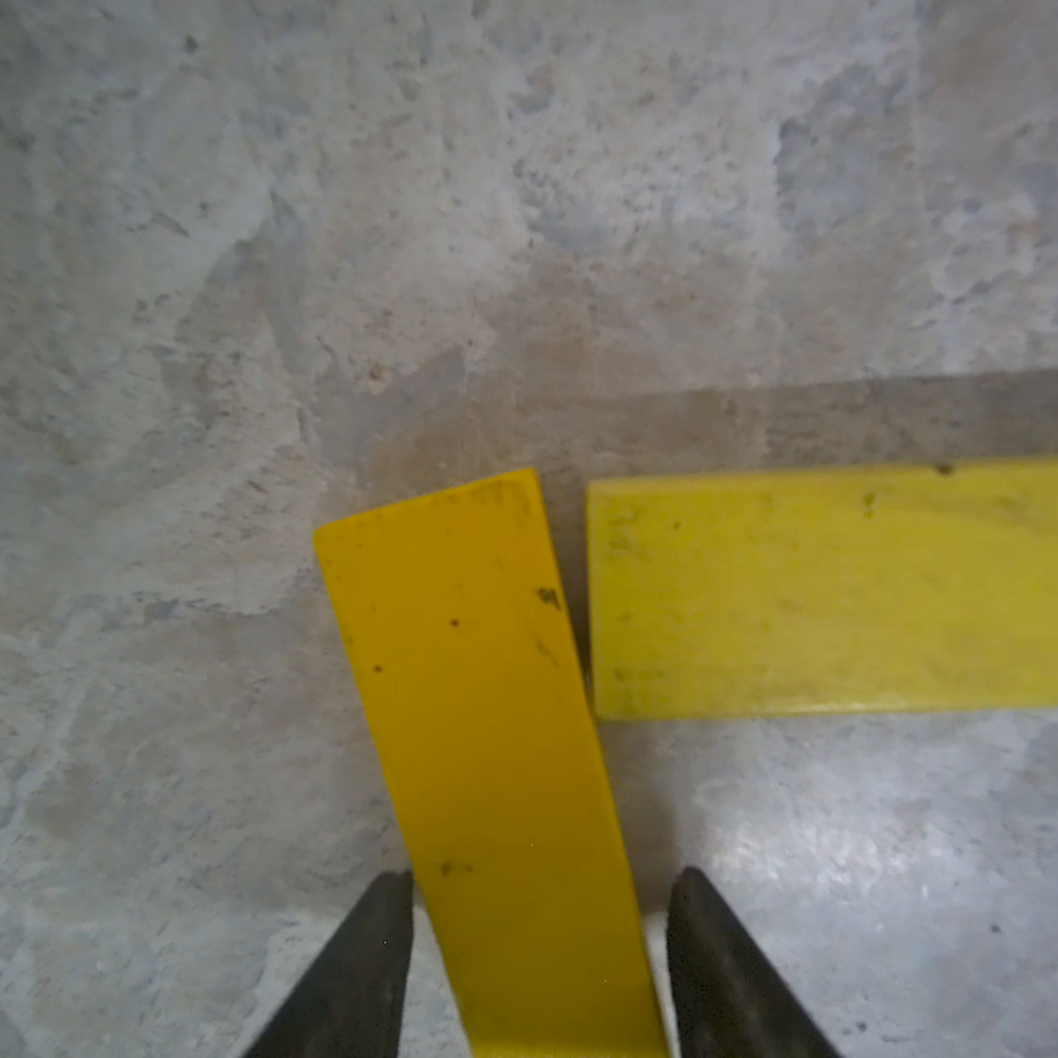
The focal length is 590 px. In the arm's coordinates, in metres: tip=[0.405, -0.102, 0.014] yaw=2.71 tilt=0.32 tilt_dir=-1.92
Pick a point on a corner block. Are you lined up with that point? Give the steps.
Corner block: pixel (955, 586)
Spot straight below the gripper: (542, 888)
Offset right in the image ≈ 0.051 m
Offset up in the image ≈ 0.050 m
Image right, in the arm's axes = (cos(yaw), sin(yaw)) = (cos(2.71), sin(2.71)) = (-0.908, 0.418)
Image up, in the arm's axes = (-sin(yaw), cos(yaw)) = (-0.418, -0.908)
Move = offset right × image right + offset up × image up = 0.051 × (-0.908, 0.418) + 0.050 × (-0.418, -0.908) = (-0.067, -0.024) m
Target = tip + move = (0.405, -0.102) + (-0.067, -0.024) = (0.338, -0.126) m
Distance to move = √((-0.067)² + (-0.024)²) = 0.071 m
Lined up (within 0.02 m)? 0.071 ≥ 0.02, so no
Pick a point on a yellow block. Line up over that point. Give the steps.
Yellow block: pixel (488, 716)
Spot straight below the gripper: (542, 888)
Offset right in the image ≈ -0.007 m
Offset up in the image ≈ 0.033 m
Image right, in the arm's axes = (cos(yaw), sin(yaw)) = (cos(2.71), sin(2.71)) = (-0.908, 0.418)
Image up, in the arm's axes = (-sin(yaw), cos(yaw)) = (-0.418, -0.908)
Move = offset right × image right + offset up × image up = -0.007 × (-0.908, 0.418) + 0.033 × (-0.418, -0.908) = (-0.007, -0.033) m
Target = tip + move = (0.405, -0.102) + (-0.007, -0.033) = (0.398, -0.135) m
Distance to move = √((-0.007)² + (-0.033)²) = 0.034 m
Already lined up (within 0.02 m)? 0.034 ≥ 0.02, so no
